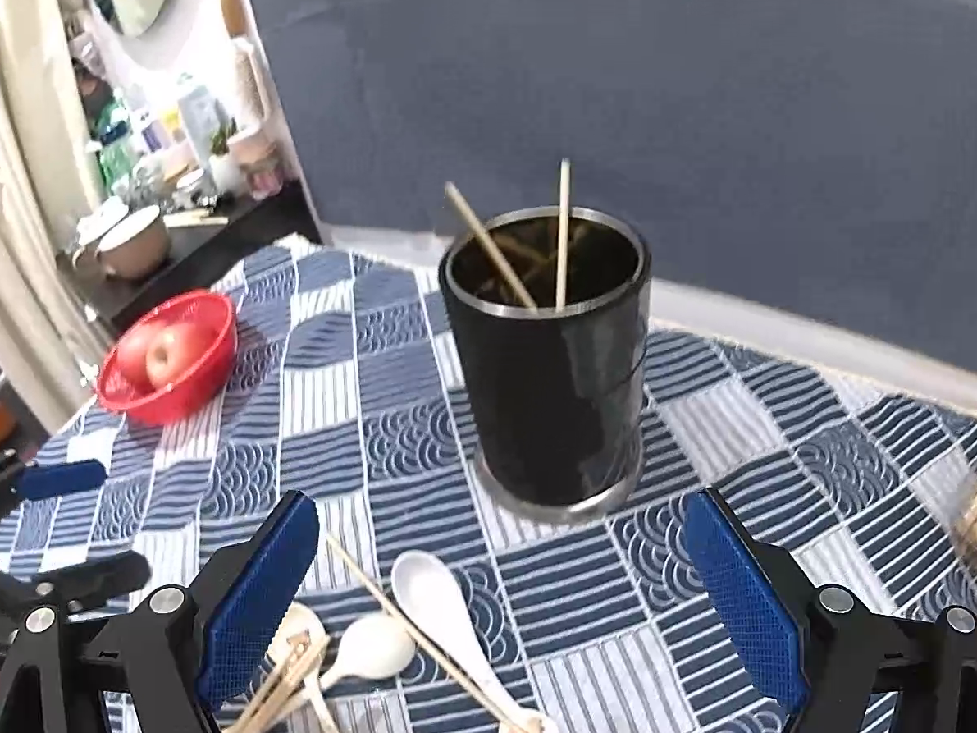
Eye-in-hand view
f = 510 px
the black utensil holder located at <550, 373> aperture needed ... 9.2 cm.
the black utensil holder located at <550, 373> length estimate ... 19.3 cm.
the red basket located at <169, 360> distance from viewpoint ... 40.1 cm.
